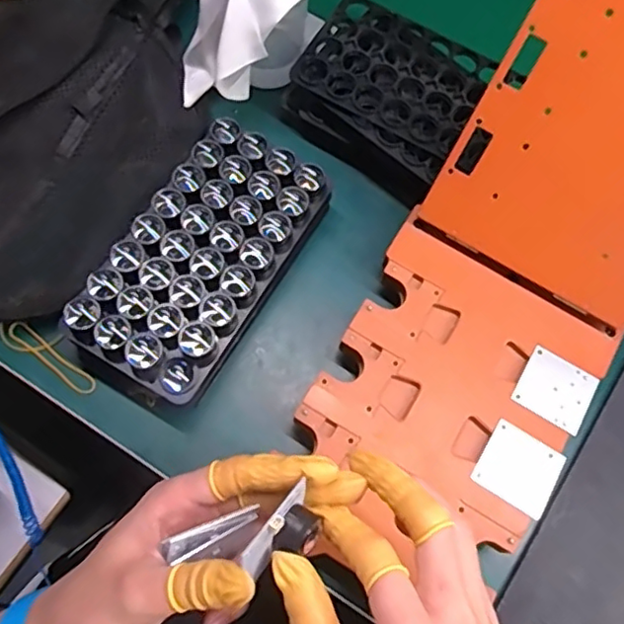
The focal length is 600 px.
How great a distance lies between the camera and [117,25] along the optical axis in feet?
1.581

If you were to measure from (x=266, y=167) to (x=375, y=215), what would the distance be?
10.2cm

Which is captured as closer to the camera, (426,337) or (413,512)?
(413,512)

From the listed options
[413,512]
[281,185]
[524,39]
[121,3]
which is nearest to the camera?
[413,512]

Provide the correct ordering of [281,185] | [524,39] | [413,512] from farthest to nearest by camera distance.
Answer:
[281,185]
[524,39]
[413,512]

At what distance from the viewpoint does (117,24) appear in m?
0.482

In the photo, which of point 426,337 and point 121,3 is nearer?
point 426,337

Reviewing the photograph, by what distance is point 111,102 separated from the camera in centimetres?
47.0

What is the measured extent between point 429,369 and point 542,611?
16.8 centimetres

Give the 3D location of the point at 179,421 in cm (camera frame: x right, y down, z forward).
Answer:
(-9.2, 7.6, 41.9)

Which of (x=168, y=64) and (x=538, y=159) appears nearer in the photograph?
(x=538, y=159)

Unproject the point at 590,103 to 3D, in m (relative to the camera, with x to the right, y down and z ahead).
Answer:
(0.169, -0.127, 0.367)

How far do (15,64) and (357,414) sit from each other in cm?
36.4

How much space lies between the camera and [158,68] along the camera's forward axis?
1.594 feet

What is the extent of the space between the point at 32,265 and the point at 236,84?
0.207 meters

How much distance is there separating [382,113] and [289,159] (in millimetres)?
83

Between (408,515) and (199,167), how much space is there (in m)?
0.275

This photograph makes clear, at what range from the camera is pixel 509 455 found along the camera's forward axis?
38.7cm

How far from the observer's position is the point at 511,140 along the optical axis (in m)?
0.388

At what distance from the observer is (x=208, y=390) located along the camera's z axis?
1.394ft

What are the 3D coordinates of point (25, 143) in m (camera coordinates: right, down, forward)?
(-0.215, -0.126, 0.453)

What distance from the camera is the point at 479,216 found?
41.3 cm

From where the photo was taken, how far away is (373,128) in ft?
1.487
